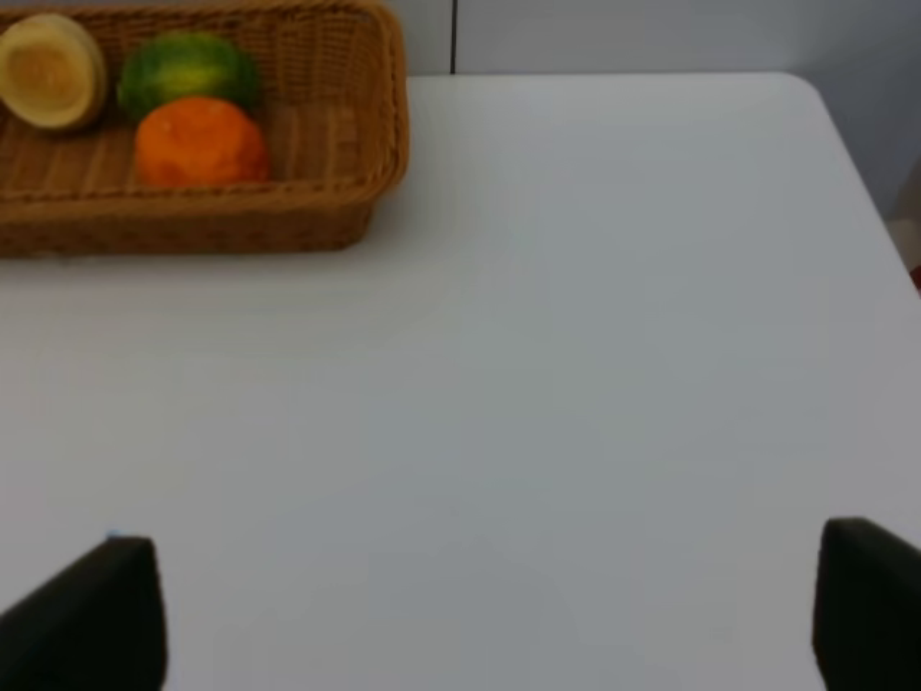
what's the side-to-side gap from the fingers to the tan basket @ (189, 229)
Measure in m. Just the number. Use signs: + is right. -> -0.158
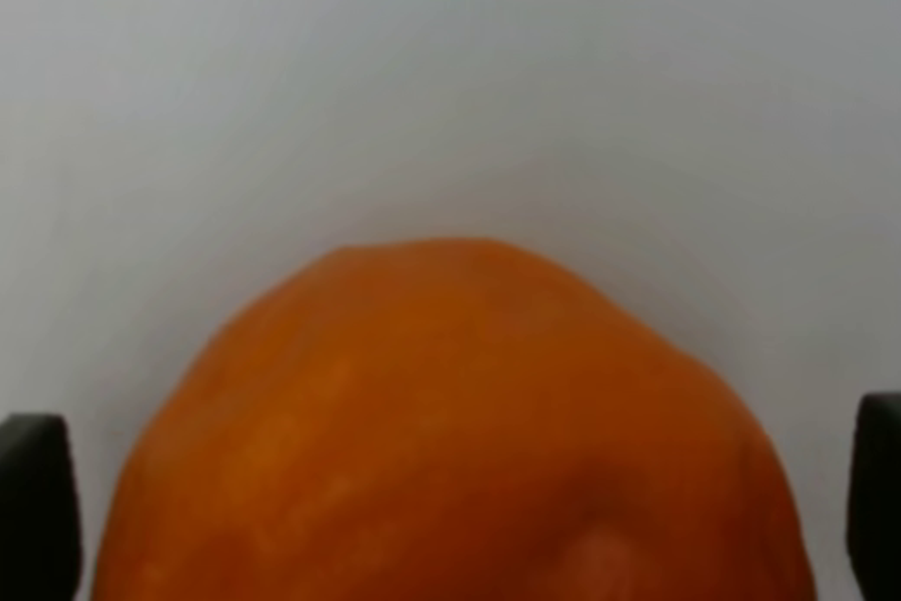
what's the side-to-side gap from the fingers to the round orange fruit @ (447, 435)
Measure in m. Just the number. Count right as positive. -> -0.003
